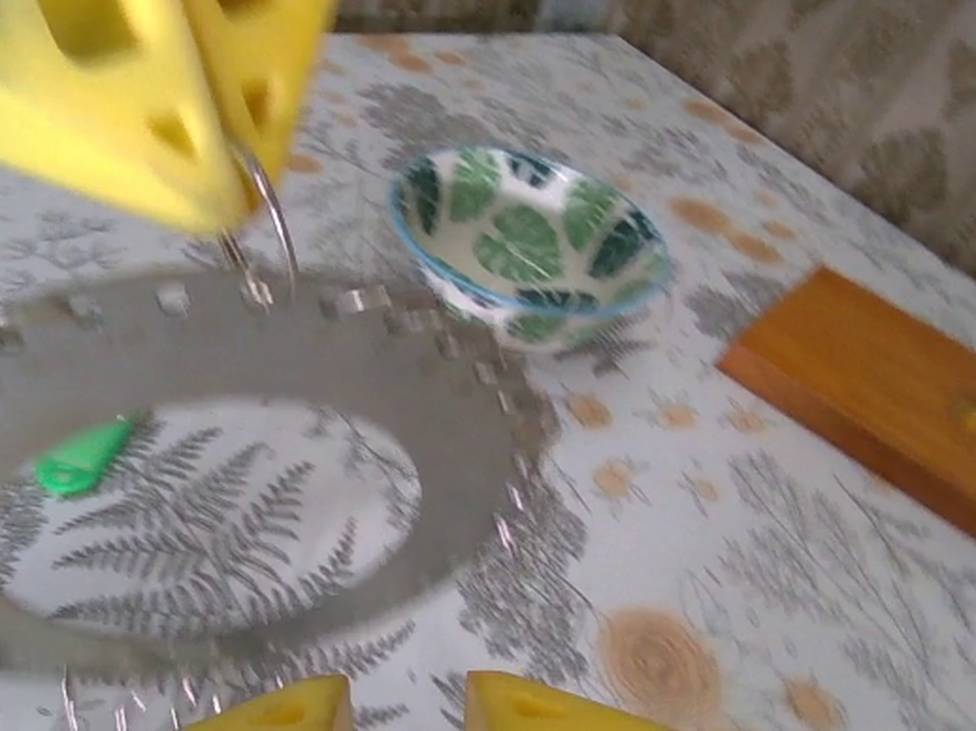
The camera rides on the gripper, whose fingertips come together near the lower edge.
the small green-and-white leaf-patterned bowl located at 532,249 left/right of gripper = Right.
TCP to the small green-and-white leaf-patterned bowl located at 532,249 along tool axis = 29.9 centimetres.
